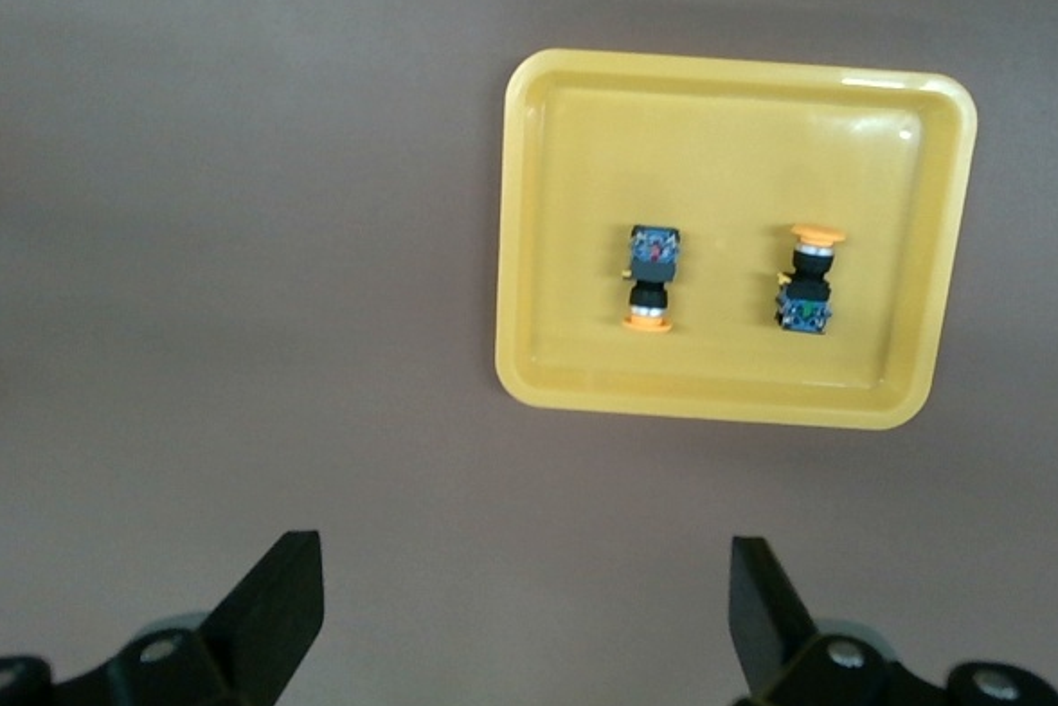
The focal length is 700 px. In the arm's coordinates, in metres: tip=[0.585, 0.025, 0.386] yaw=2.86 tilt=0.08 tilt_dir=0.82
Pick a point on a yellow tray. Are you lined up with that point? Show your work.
Yellow tray: pixel (731, 152)
Going straight down, the gripper lands at: (578, 279)
Error right in the picture ≈ 0.115 m
Error up in the picture ≈ 0.098 m
Picture right, in the arm's axes = (cos(yaw), sin(yaw)) = (cos(2.86), sin(2.86)) = (-0.961, 0.278)
Picture up, in the arm's axes = (-sin(yaw), cos(yaw)) = (-0.278, -0.961)
Move = error right × picture right + error up × picture up = 0.115 × (-0.961, 0.278) + 0.098 × (-0.278, -0.961) = (-0.138, -0.062) m
Target = tip + move = (0.585, 0.025) + (-0.138, -0.062) = (0.447, -0.037) m
Distance to move = √((-0.138)² + (-0.062)²) = 0.151 m
Lined up (within 0.02 m)? 0.151 ≥ 0.02, so no
